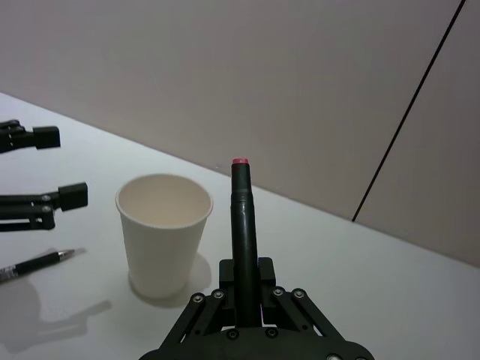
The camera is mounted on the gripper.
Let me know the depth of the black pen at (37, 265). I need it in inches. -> 12.0 in
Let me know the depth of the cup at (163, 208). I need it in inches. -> 12.4 in
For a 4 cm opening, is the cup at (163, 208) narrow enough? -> No
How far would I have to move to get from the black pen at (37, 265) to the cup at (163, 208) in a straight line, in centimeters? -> 14.3 cm
